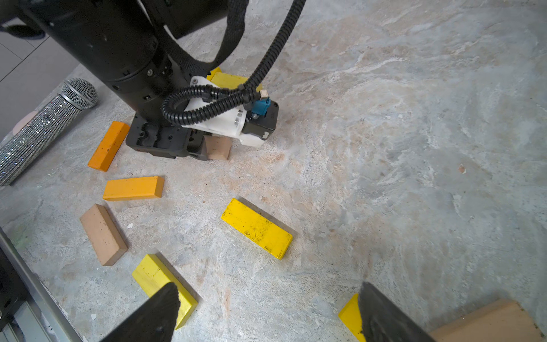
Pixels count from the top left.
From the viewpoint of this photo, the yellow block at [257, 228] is 23.8 cm away.
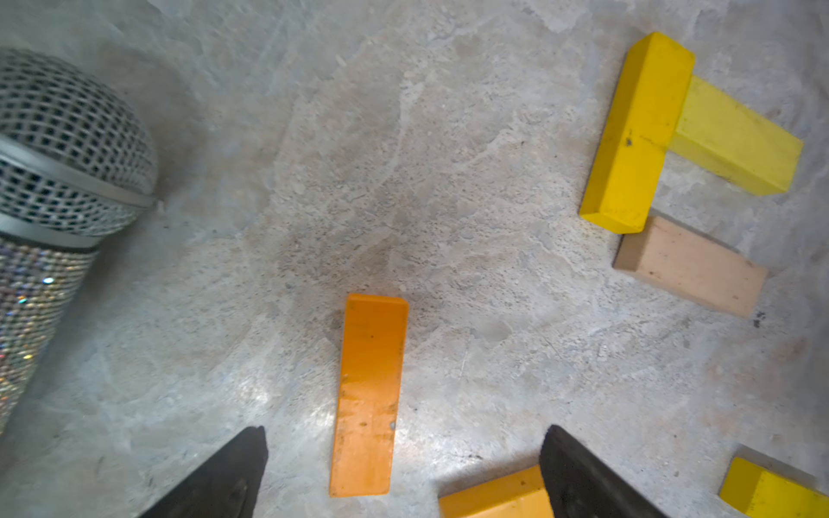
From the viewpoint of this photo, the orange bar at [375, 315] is 12.8 cm away.
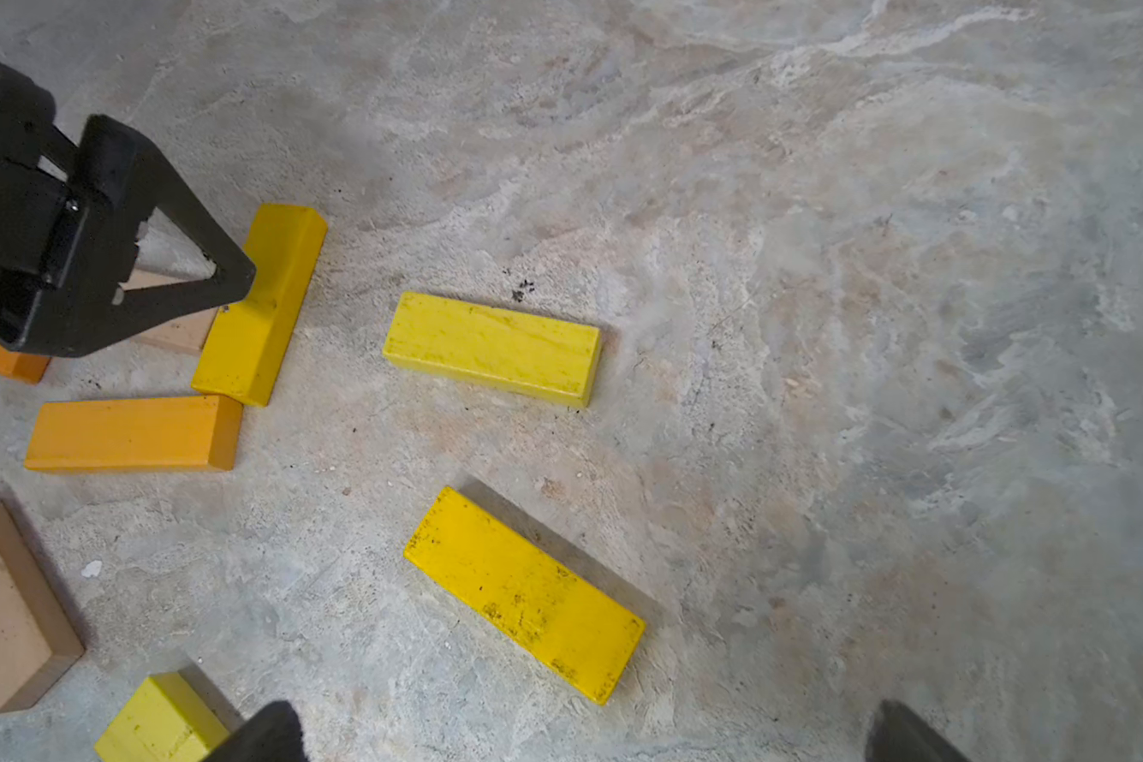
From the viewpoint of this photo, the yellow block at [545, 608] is 20.9 cm away.
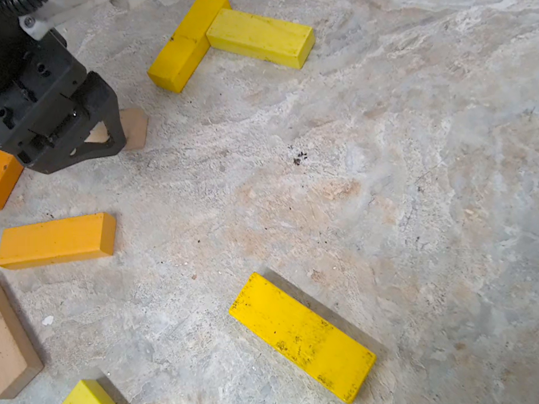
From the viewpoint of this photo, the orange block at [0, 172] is 33.5 cm away.
